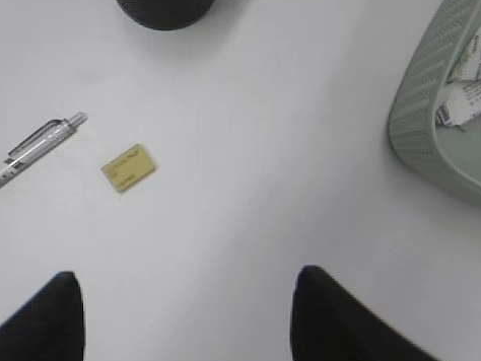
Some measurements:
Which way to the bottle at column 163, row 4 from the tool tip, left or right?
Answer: left
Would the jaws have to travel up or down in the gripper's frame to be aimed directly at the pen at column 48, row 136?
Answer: down
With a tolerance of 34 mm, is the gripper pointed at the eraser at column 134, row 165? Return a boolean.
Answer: false
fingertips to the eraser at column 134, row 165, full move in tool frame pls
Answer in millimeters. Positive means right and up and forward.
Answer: -35, -46, 227
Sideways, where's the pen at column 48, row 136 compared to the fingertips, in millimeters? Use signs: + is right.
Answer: -94
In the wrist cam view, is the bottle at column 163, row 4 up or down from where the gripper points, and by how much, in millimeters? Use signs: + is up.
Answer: 57
